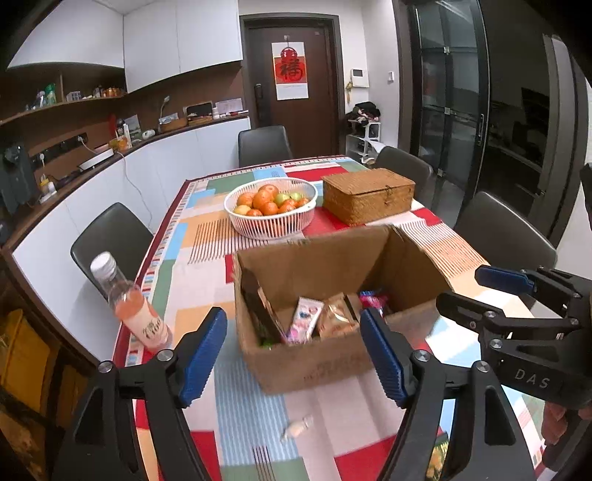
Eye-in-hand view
| the spot at [355, 431] camera distance (centimeters) | 22.4 |
| the spot at [384, 82] distance from lens (centimeters) | 159.4 |
| the spot at [279, 128] distance to camera (centimeters) | 158.8 |
| distance from camera to the spot at [111, 322] (centimeters) | 82.8 |
| nearer of the spot at [216, 205] and the spot at [221, 108] | spot at [216, 205] |
